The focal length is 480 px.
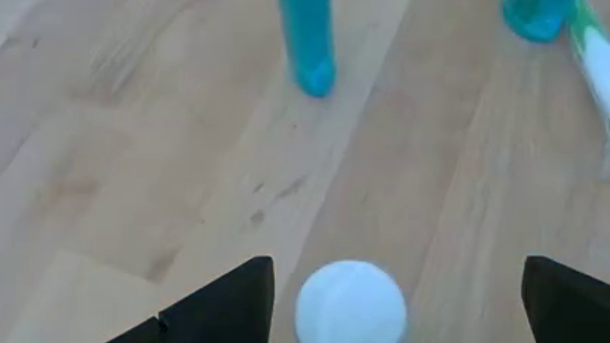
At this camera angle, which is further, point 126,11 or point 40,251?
point 126,11

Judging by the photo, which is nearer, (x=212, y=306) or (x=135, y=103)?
(x=212, y=306)

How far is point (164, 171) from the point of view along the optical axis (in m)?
0.217

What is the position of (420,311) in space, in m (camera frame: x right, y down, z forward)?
(0.043, 0.052, 0.175)

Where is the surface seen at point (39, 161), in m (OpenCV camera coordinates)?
(-0.119, -0.004, 0.228)

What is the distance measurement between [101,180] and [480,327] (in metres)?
0.169

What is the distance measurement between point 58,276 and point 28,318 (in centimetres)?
1.8

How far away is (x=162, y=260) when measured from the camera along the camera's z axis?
0.652ft

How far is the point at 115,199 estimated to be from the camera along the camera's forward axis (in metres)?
0.214

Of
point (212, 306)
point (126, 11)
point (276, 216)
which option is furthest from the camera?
point (126, 11)

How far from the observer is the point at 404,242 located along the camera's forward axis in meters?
0.188

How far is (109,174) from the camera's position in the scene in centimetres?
22.0

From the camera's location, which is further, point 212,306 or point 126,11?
point 126,11

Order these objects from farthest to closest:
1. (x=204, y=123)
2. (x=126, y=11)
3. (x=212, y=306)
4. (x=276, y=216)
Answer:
(x=126, y=11)
(x=204, y=123)
(x=276, y=216)
(x=212, y=306)

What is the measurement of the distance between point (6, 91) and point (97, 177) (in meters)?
0.073

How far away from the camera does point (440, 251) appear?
18.4cm

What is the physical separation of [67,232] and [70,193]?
0.018 metres

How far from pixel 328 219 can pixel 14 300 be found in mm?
129

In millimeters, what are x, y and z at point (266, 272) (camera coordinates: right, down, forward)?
(-8, 21, 100)

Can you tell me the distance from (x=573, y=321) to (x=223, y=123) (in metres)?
0.173

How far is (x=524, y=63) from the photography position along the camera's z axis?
0.710ft

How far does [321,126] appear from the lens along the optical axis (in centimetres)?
21.7

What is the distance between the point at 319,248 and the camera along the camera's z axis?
0.192 m
